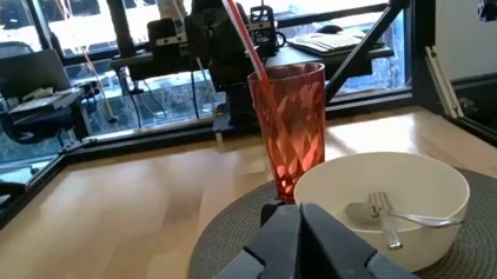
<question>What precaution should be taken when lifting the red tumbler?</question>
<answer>Keep it upright to avoid spills.</answer>
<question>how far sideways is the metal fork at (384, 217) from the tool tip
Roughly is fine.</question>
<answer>right 11 cm</answer>
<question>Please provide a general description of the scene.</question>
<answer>A cream-coloured bowl containing metal cutlery and a red textured tumbler with a straw stand on a dark round placemat on a wooden surface. A black gripper reaches in from the bottom of the view. Behind them are dark-framed glass panes, with office-like furniture and equipment visible in the background.</answer>
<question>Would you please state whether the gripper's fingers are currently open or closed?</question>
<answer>The gripper's fingers appear to be closed.</answer>
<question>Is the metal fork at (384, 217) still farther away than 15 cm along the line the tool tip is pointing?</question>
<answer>yes</answer>
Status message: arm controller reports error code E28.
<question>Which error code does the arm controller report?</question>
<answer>Error code E28.</answer>
